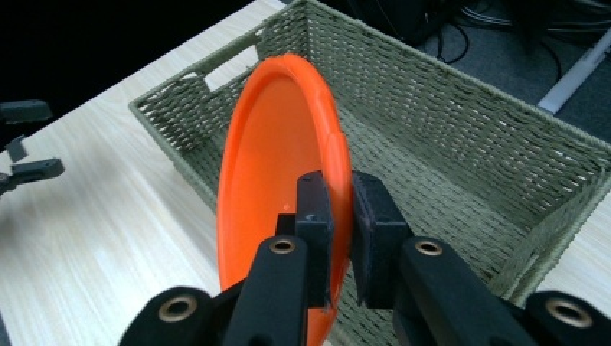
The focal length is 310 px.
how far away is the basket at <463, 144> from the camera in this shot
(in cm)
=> Around 36.6 cm.
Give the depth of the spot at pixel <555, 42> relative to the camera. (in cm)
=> Around 156.0 cm.
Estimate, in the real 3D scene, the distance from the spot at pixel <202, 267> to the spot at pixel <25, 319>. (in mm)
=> Around 204 mm.
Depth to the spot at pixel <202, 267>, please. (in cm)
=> Around 35.8 cm.
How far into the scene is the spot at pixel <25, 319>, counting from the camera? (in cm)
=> Around 34.9 cm.
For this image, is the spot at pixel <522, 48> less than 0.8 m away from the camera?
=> No.
